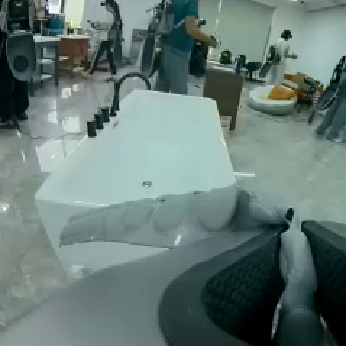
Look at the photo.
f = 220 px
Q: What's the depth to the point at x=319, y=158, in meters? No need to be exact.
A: 2.22 m
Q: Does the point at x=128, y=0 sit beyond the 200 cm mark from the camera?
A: yes
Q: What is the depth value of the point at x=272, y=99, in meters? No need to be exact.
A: 3.64 m
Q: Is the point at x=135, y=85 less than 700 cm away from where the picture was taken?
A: yes
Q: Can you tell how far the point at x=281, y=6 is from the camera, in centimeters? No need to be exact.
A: 392 cm
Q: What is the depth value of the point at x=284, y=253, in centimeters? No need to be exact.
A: 10 cm
